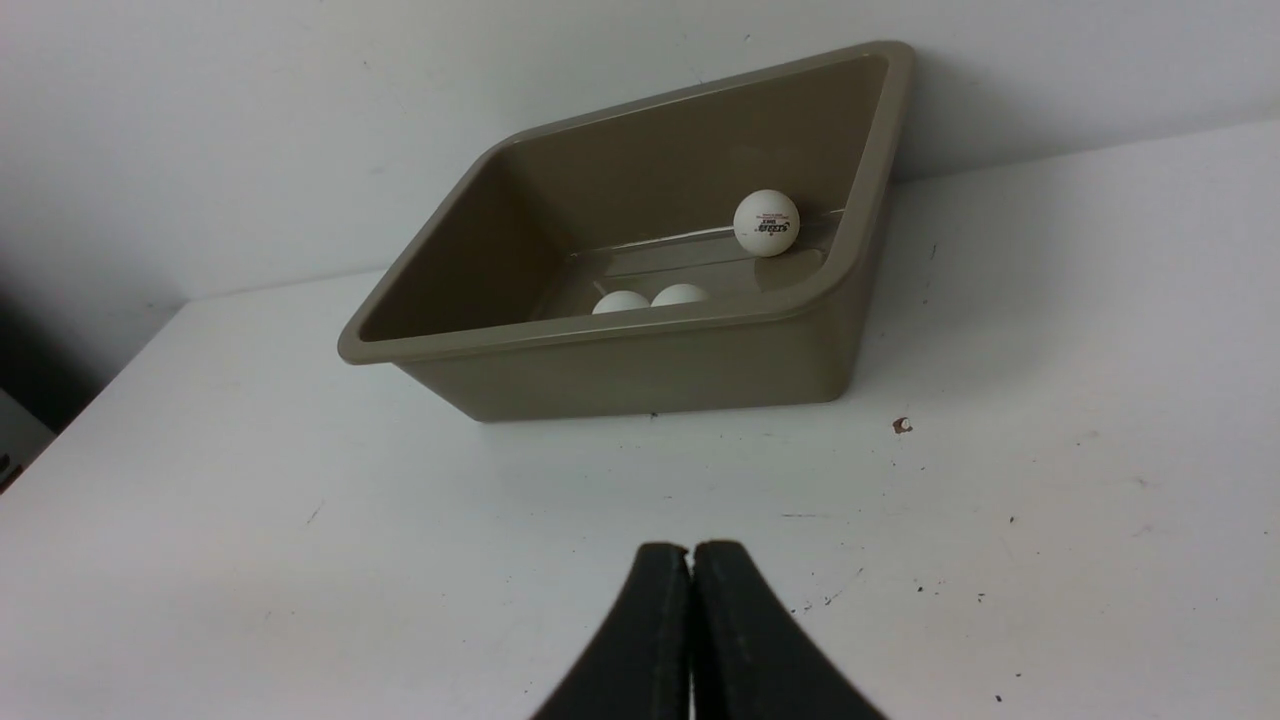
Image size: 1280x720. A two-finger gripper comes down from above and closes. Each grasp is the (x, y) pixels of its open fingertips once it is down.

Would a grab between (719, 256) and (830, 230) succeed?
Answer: Yes

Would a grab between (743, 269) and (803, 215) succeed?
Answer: No

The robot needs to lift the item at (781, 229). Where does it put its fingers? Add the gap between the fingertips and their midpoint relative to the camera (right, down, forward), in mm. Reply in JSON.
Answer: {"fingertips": [[734, 246], [815, 237]], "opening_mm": 54, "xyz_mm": [70, -82, 555]}

